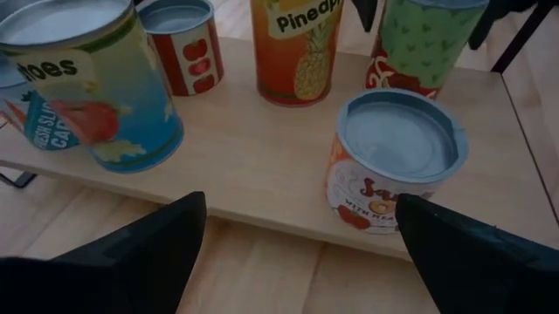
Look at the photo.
L/R of the short orange can w.r.t. gripper	right
lens-to-short orange can distance	140 millimeters
